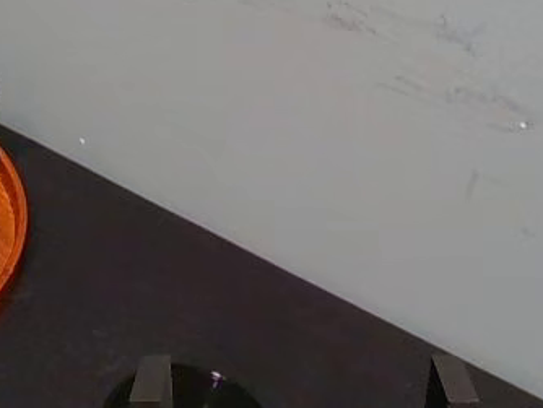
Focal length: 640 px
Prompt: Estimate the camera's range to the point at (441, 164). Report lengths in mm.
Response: About 389 millimeters.

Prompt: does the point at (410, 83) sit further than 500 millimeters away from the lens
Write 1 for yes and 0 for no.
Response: 0

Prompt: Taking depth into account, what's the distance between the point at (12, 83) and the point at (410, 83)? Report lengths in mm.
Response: About 287 millimeters.

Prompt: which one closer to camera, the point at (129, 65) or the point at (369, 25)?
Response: The point at (369, 25).

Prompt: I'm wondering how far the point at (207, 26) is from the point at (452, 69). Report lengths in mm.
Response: About 155 millimeters.

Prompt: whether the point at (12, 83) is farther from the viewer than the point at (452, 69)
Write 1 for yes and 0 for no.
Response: 1

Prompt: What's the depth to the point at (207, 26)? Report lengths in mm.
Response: About 405 millimeters.

